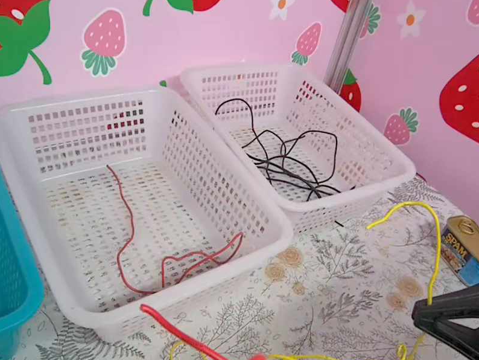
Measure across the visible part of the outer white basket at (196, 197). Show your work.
Physical span ≈ 26.9 cm
Opposite edges: (30, 238), (224, 143)
Span in pixels = sqrt((224 - 30)^2 + (238 - 143)^2) = 216 px
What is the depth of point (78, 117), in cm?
57.7
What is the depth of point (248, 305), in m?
0.523
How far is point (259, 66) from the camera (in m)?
0.756
